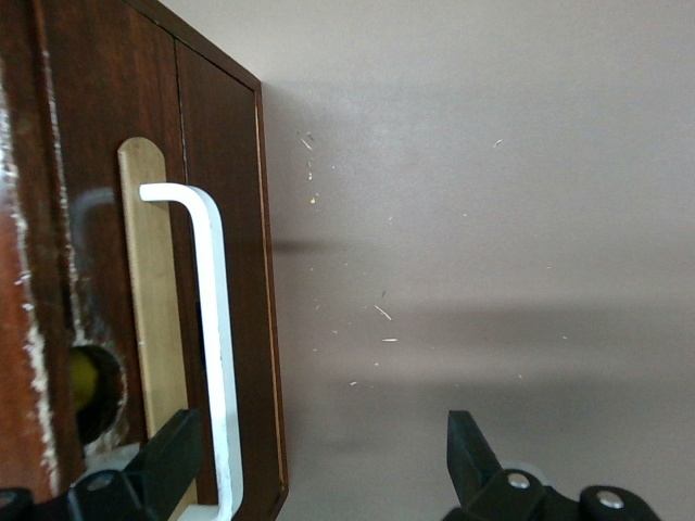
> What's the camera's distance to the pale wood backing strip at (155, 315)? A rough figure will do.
7 inches.
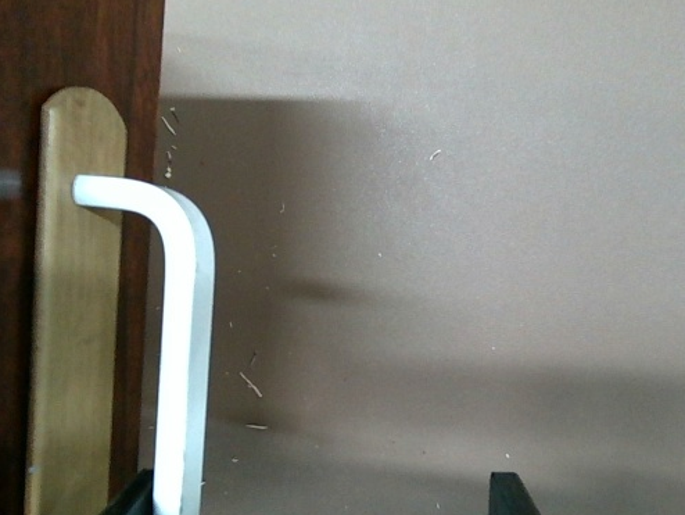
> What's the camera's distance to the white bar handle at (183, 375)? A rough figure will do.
5 inches.
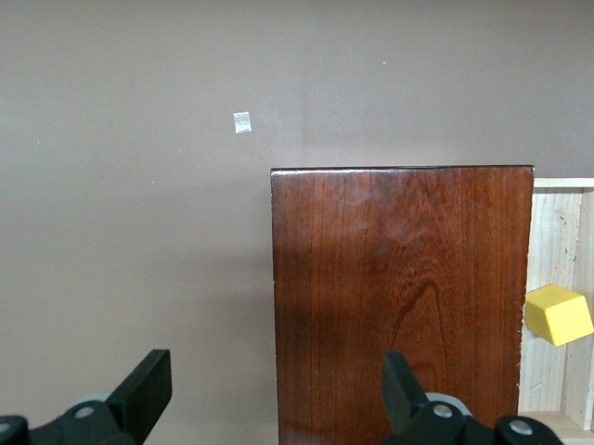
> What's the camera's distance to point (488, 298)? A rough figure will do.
14 inches.
